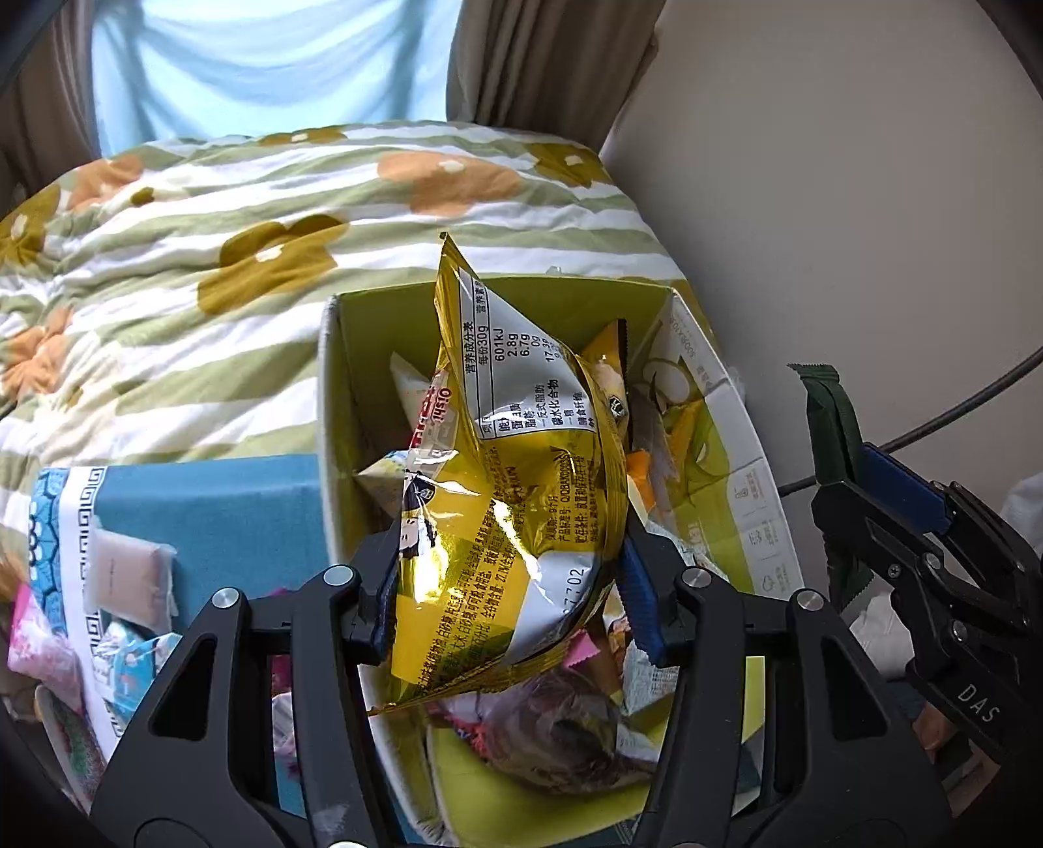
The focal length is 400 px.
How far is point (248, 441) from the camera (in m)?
0.408
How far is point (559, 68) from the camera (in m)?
0.895
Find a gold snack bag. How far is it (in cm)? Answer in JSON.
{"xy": [515, 478], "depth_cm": 9.1}
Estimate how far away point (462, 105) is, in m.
0.948
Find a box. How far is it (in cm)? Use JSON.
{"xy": [736, 525], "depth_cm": 23.8}
